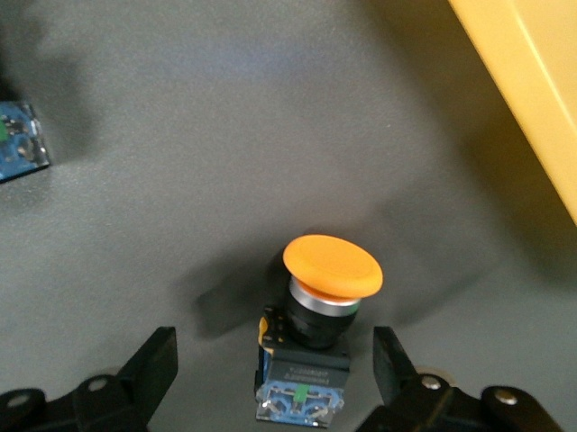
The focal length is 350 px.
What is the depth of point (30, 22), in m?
0.118
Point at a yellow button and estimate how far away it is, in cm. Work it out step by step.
Position in the image: (327, 263)
Endpoints: (284, 250), (381, 282)
Size in pixels = sqrt((381 - 284)^2 + (282 - 250)^2) = 102 px
Physical size ≈ 3.9 cm
Depth = focal length * physical size / size in pixels = 350 * 3.9 / 102 = 13.4 cm
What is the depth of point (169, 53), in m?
0.125
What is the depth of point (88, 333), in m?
0.158
